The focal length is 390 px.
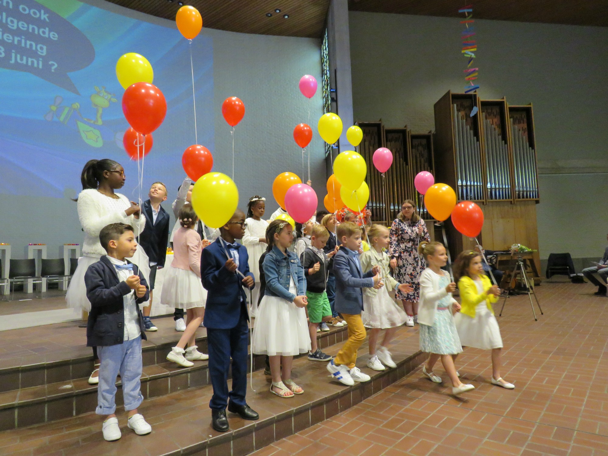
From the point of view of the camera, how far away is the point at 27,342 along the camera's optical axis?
3.26m

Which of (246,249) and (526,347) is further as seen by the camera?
(526,347)

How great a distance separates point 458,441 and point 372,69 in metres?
10.2

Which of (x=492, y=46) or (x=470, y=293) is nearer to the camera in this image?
(x=470, y=293)

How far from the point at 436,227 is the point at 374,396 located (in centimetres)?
688

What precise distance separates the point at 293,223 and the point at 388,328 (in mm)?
1353

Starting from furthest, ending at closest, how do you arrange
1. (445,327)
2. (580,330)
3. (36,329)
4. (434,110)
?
1. (434,110)
2. (580,330)
3. (36,329)
4. (445,327)

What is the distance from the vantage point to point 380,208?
29.2 ft

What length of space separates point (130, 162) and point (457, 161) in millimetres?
7037

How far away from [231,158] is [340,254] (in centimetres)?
735

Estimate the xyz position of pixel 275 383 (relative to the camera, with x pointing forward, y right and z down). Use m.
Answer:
(2.74, -0.20, 1.08)

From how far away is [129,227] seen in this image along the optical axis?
2.28m

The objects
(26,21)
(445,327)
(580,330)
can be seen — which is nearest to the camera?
(445,327)

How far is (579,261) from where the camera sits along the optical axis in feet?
35.7

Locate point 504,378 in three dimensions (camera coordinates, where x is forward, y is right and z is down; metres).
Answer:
(3.27, 1.66, 1.25)

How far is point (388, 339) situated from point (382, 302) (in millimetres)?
349

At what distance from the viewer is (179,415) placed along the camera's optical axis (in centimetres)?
239

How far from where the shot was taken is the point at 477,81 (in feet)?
36.0

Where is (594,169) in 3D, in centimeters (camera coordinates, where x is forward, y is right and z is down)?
(1110, 819, -166)

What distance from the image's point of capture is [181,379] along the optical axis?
9.43ft

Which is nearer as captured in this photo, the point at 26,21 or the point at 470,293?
the point at 470,293

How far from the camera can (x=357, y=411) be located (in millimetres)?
2803

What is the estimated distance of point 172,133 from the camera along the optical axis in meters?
8.94
